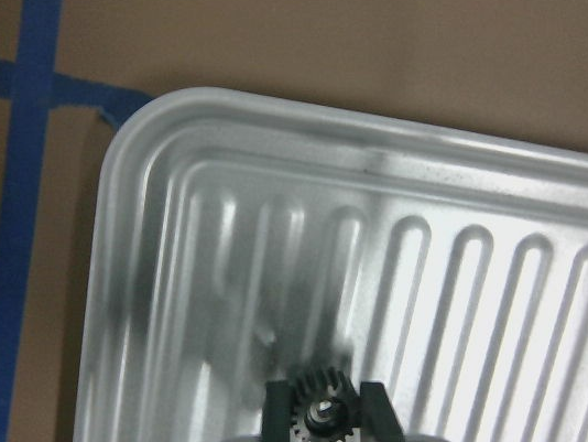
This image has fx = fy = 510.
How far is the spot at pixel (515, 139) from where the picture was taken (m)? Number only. 0.158
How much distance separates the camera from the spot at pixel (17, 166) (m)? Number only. 0.146
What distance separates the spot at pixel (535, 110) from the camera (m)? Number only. 0.157
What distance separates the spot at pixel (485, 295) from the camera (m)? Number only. 0.163
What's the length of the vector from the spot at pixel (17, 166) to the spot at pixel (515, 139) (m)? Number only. 0.148
